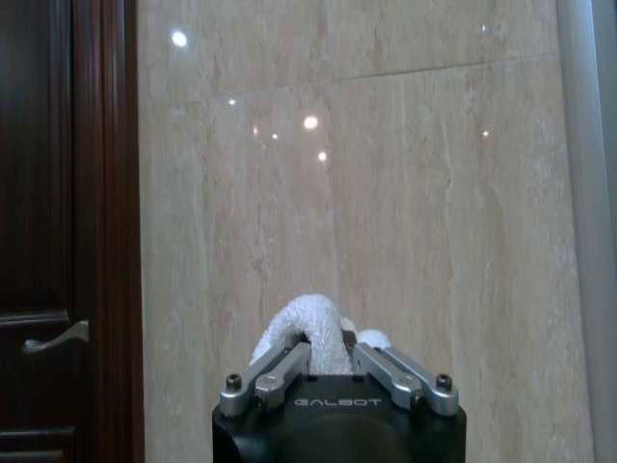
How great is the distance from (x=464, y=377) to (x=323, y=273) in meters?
0.17

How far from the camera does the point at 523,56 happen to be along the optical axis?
0.35 meters

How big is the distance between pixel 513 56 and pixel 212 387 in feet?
1.48

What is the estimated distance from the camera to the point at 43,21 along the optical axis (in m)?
0.54

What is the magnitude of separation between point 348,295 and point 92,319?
319 mm

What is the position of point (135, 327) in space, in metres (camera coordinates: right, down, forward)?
(-0.211, 0.080, 0.376)

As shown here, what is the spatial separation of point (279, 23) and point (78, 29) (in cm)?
38.9

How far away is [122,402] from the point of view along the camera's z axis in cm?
36.5

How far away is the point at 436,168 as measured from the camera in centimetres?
35.5

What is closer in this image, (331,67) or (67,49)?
(331,67)

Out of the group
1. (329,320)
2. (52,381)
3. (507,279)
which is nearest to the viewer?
(329,320)

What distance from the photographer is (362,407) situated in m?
0.13

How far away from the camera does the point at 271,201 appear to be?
1.236 ft

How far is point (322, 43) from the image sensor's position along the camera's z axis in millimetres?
381

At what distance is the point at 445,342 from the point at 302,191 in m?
0.20

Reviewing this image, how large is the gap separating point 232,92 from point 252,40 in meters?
0.06

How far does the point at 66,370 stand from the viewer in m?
0.50

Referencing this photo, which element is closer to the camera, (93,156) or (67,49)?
(93,156)

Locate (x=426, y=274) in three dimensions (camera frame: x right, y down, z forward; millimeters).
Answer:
(129, 30, 350)

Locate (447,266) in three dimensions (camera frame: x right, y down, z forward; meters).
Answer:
(0.151, 0.023, 0.348)

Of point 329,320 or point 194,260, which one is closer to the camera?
point 329,320

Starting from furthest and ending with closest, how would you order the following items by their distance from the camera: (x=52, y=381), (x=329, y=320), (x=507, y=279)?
(x=52, y=381)
(x=507, y=279)
(x=329, y=320)

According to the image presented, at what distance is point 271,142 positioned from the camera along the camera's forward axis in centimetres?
38.1
